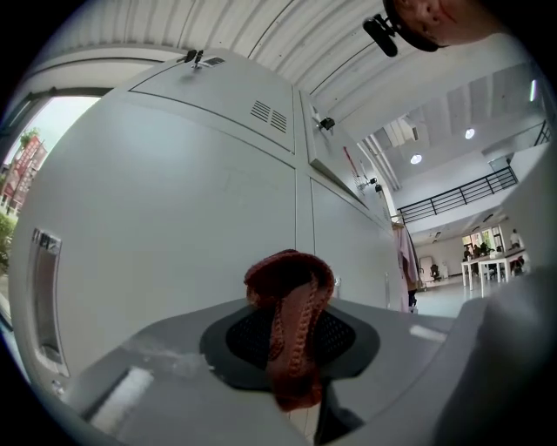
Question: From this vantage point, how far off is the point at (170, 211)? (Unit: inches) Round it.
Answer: 3 in

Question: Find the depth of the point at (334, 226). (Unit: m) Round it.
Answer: 0.21 m

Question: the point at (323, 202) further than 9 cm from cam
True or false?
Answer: True

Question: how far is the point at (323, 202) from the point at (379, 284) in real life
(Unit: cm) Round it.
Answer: 28 cm

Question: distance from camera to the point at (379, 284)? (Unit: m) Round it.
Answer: 0.28 m

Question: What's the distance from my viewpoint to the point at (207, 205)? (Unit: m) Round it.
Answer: 0.10 m

